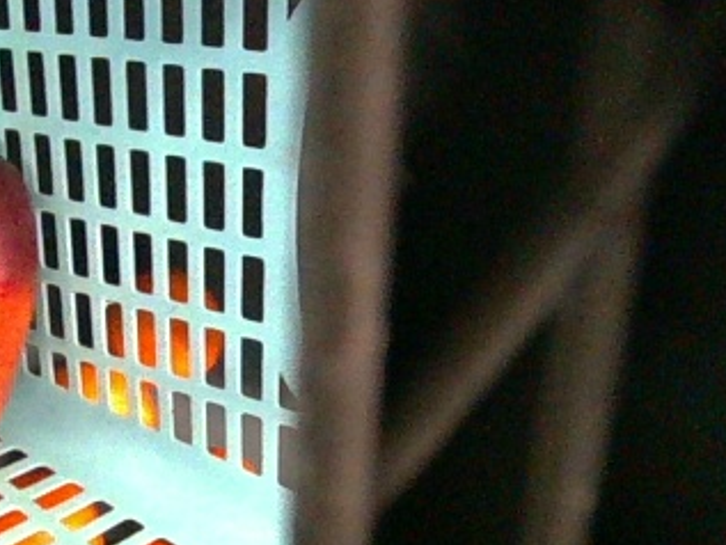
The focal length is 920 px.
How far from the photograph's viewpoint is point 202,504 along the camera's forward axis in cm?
29.2

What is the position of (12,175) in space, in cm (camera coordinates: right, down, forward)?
(-11.5, -3.2, 29.8)

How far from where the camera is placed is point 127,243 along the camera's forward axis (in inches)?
11.42

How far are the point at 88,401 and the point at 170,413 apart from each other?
36mm

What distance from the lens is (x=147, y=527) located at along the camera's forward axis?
29.1 cm

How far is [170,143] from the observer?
27.3 centimetres

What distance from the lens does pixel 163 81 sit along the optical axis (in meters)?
0.270

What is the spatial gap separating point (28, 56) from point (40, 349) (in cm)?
10.0

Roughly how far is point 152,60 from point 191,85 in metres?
0.015

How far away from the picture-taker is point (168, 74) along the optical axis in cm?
26.8

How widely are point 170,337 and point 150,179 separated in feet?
0.166

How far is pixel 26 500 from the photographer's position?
298 millimetres

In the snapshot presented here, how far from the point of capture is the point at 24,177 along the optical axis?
0.304 metres

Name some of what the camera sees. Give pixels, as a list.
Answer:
- handle (363, 372)

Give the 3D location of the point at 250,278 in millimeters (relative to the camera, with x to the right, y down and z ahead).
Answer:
(-33, 2, 271)
